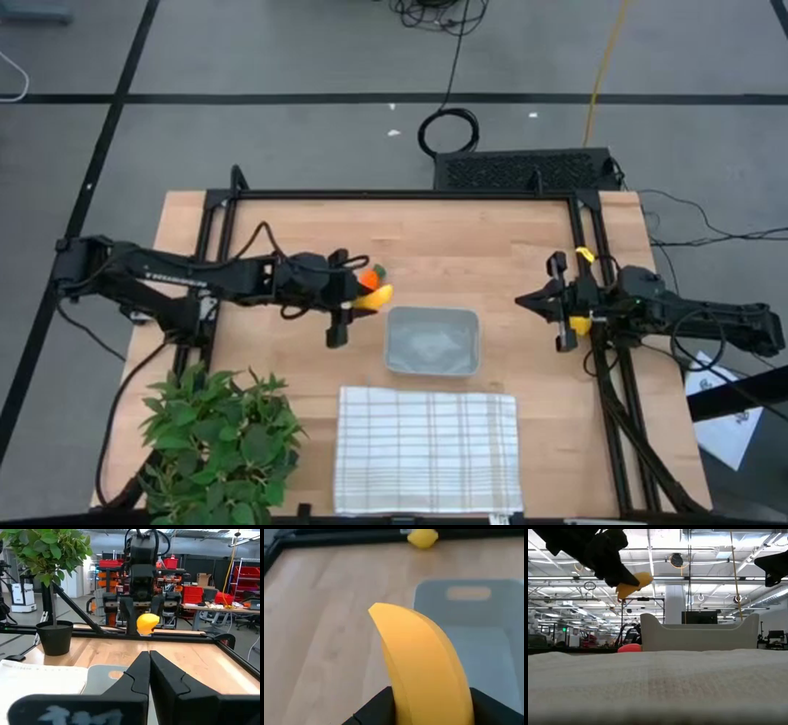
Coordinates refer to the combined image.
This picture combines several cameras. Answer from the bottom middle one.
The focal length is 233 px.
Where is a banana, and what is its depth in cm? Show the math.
Location: (426, 690)
Opposite edges: (394, 698), (468, 688)
Apparent size = √((468 - 394)² + (698 - 688)²) = 75 px
True size ≈ 2.9 cm
Depth = focal length × true size / apparent size = 233 × 2.9 / 75 = 9.0 cm
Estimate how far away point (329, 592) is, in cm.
43.9
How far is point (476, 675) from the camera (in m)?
0.303
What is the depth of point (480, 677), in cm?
30.2
